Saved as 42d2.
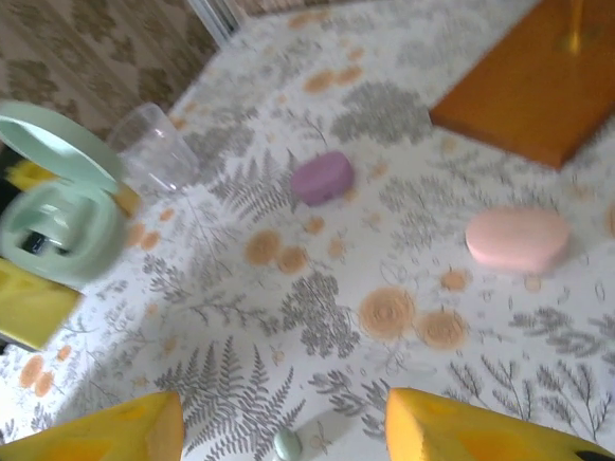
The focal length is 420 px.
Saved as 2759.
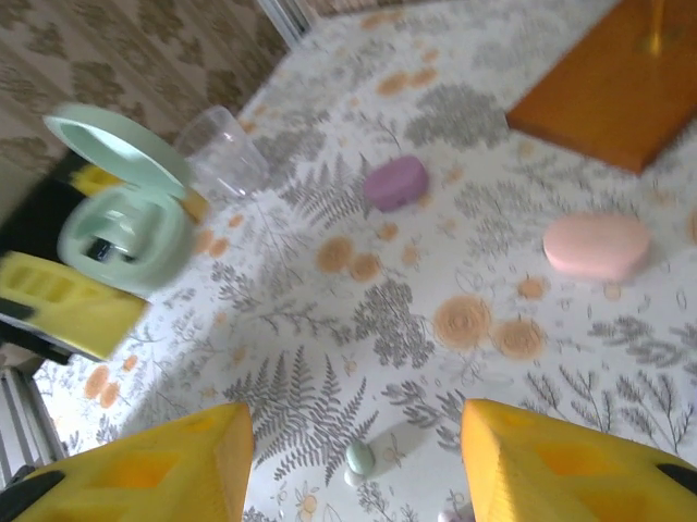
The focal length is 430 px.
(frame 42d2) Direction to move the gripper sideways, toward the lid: left.
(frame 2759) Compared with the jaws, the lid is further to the left in the image.
